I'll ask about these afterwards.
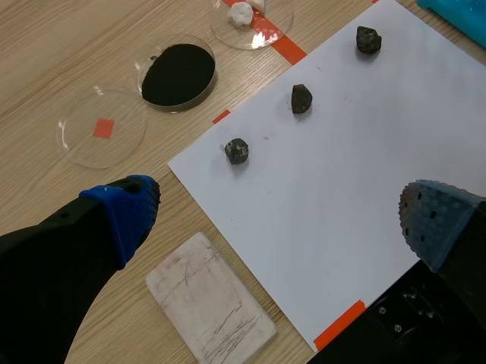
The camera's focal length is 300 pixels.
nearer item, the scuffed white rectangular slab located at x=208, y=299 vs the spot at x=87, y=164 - the scuffed white rectangular slab located at x=208, y=299
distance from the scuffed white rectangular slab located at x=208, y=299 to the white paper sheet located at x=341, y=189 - 0.145 m
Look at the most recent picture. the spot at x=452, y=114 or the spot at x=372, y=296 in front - the spot at x=372, y=296
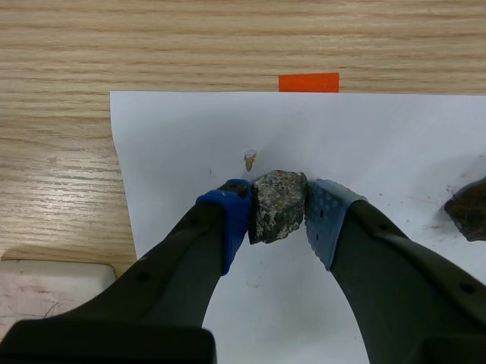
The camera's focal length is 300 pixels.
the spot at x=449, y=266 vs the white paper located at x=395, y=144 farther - the white paper located at x=395, y=144
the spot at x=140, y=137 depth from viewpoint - 0.112 m
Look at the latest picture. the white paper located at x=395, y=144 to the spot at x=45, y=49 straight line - 0.126 m
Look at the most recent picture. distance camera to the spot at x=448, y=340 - 0.054 m
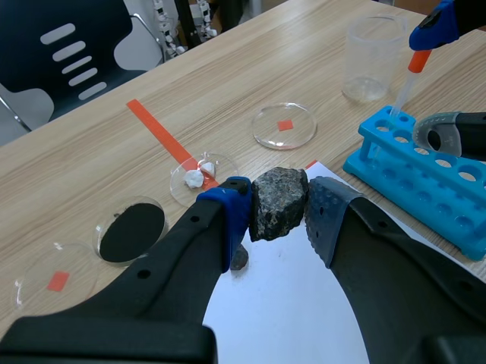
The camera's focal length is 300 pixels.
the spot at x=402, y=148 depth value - 0.281 m
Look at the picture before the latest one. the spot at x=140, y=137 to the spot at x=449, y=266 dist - 0.107 m
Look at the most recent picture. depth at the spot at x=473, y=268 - 0.275 m
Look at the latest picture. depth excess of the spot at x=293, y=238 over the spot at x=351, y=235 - 0.212 m
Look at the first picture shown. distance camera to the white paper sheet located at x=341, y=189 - 0.263 m
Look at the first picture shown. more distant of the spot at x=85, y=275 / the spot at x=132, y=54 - the spot at x=132, y=54
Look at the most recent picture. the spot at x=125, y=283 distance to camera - 0.073 m
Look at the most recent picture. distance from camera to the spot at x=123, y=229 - 0.350 m
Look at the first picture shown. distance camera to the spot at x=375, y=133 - 0.274 m
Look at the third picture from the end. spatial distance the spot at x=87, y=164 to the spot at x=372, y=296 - 0.284 m
